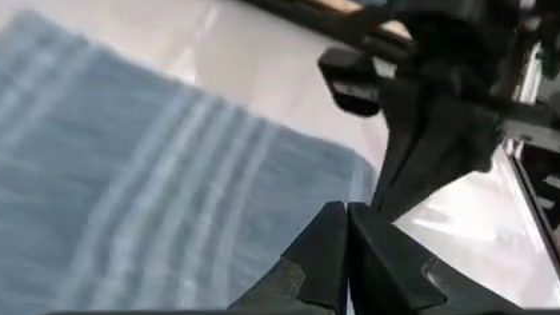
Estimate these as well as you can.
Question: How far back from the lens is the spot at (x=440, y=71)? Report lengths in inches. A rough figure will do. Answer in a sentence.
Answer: The depth of the spot at (x=440, y=71) is 10 in.

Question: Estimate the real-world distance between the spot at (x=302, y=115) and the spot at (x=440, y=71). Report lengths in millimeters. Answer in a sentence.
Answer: Between the spot at (x=302, y=115) and the spot at (x=440, y=71), the distance is 179 mm.

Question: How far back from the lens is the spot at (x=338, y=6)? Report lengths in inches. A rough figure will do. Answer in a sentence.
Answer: The spot at (x=338, y=6) sits 24 in from the camera.

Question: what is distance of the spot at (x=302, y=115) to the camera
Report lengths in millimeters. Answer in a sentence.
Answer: The distance between the lens and the spot at (x=302, y=115) is 408 mm.

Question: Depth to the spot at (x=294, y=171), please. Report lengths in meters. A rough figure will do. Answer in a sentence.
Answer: The spot at (x=294, y=171) lies at roughly 0.34 m from the camera.

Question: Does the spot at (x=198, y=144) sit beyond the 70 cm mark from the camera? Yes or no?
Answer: No

